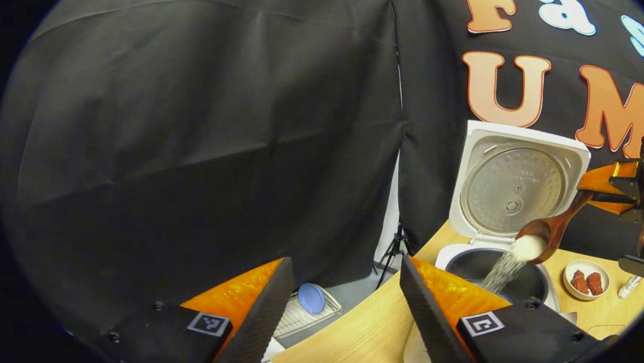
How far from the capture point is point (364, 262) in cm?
136.6

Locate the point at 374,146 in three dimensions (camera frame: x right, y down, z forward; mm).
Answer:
(205, -155, 907)

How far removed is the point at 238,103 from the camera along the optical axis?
47.2 cm

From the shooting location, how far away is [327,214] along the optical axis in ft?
2.77

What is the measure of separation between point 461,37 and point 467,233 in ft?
2.79

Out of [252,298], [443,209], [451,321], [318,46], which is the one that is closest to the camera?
[451,321]

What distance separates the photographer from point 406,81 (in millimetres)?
923

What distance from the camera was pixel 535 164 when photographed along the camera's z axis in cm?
26.5

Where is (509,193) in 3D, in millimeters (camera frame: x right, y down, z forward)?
(325, 30, 319)

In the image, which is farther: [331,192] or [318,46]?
[331,192]

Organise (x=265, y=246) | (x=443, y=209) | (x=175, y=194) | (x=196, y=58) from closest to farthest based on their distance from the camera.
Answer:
(x=196, y=58) → (x=175, y=194) → (x=265, y=246) → (x=443, y=209)

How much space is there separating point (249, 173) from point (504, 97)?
87.2 centimetres

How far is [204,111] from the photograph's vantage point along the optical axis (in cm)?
42.6

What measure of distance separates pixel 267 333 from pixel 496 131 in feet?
1.26

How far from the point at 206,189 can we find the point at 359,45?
0.71 meters

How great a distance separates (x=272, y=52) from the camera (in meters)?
0.49

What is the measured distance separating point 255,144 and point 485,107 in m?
0.80

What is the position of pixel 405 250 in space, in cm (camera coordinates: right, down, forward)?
(47.8, 46.8, 126.4)

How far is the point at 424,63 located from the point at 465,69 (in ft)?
0.66

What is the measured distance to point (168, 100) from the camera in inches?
14.30

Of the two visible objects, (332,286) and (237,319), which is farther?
(332,286)

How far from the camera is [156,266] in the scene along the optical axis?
0.44 meters
